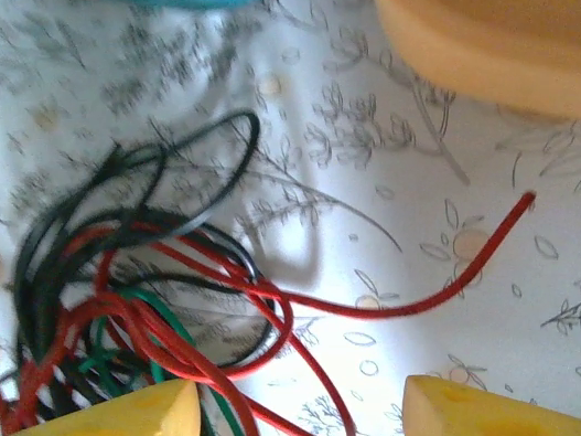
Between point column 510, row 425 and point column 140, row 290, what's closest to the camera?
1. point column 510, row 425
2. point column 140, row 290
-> 1.
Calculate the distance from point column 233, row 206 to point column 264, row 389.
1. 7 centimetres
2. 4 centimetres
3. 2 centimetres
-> 1.
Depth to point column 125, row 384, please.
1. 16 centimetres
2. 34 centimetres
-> 1.
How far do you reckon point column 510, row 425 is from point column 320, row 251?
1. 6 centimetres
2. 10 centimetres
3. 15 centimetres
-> 2.
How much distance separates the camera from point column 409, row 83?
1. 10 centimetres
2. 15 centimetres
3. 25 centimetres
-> 2.
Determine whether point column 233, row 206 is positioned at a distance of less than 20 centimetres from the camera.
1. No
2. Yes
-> 2.
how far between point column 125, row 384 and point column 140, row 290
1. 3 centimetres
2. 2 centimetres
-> 1.
